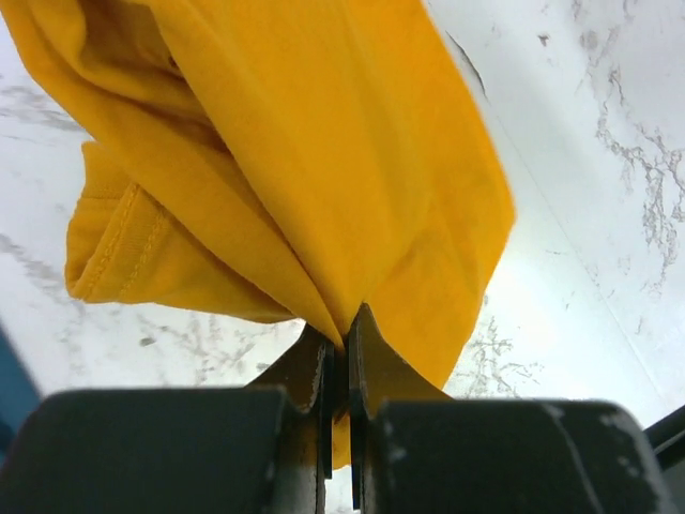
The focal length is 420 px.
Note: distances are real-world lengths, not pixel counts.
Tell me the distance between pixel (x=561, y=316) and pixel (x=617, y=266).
Approx. 5.5 centimeters
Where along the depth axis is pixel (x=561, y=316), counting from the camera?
Approx. 31.4 centimeters
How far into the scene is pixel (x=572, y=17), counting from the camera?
Approx. 28.3 centimeters
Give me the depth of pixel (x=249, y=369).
Approx. 30.8 centimeters
